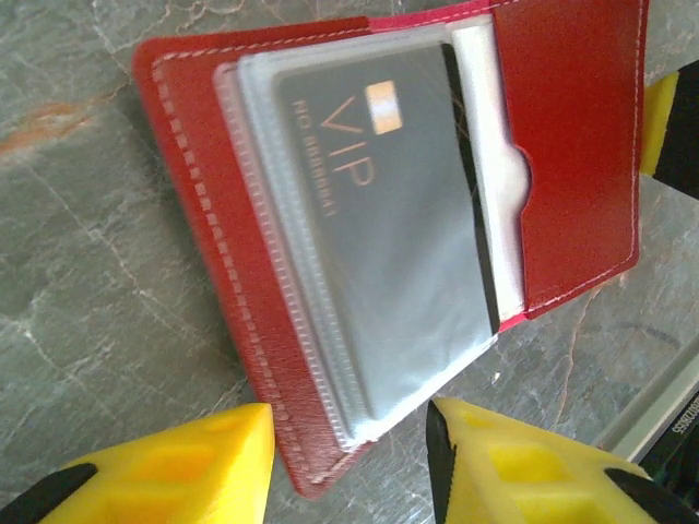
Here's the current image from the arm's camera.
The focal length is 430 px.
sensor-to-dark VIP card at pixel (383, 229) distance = 10 cm
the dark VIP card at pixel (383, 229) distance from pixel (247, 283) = 3 cm
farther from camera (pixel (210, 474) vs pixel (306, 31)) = pixel (306, 31)
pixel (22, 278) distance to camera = 8 cm
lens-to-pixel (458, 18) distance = 11 cm
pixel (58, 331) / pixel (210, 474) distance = 4 cm
